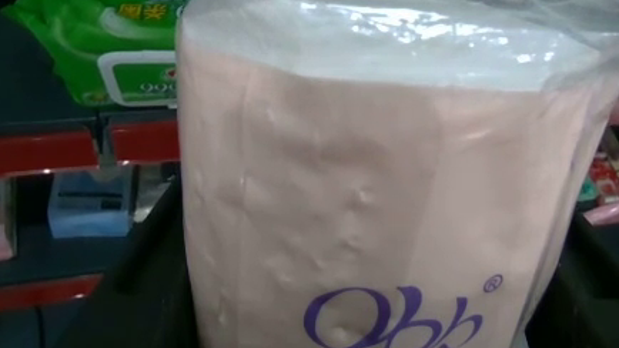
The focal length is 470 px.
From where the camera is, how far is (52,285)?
733mm

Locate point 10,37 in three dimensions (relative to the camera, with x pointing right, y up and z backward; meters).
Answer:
(-0.275, 0.126, -0.436)

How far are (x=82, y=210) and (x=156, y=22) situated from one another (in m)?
0.50

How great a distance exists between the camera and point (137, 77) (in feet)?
1.18

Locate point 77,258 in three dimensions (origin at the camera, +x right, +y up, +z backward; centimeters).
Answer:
(-36.4, -13.3, -74.3)

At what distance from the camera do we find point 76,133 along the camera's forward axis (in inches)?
15.90

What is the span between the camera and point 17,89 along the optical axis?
41.0 centimetres

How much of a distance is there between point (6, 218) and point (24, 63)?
0.40 metres

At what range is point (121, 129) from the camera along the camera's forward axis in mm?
403

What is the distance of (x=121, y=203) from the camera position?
0.76 metres

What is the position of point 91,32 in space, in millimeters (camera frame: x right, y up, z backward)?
(-150, 98, -325)

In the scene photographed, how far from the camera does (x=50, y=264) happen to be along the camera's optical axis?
28.82 inches

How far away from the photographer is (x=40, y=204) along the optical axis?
2.495ft

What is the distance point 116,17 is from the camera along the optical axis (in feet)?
1.08

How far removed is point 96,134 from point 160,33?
0.420 feet

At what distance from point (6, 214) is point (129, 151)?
437mm
